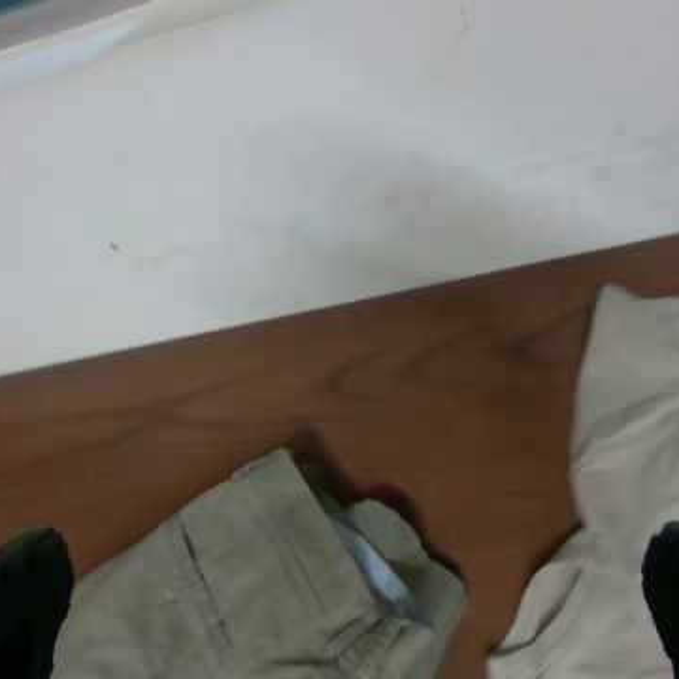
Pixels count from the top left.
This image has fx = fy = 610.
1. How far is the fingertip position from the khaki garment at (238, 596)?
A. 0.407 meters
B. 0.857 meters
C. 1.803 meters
A
